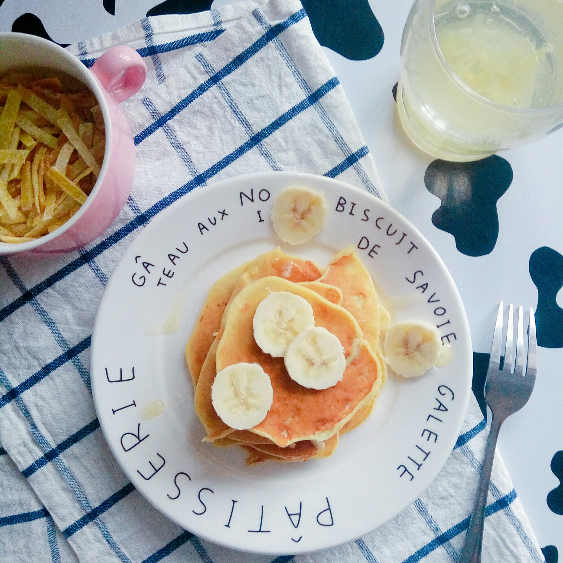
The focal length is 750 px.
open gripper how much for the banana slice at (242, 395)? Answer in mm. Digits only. 32
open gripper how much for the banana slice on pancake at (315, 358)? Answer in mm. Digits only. 32
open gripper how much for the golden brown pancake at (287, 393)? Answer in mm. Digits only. 87
